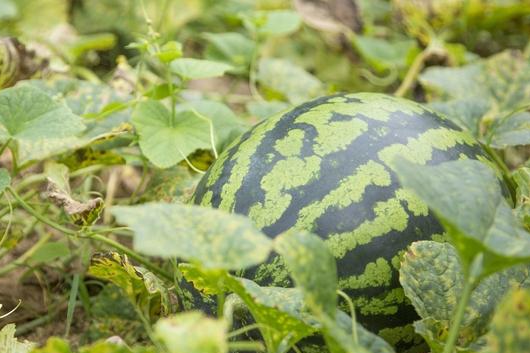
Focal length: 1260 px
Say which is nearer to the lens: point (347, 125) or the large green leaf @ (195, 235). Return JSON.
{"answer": "large green leaf @ (195, 235)"}

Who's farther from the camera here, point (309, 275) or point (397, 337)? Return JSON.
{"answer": "point (397, 337)"}

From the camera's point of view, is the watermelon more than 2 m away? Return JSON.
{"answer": false}

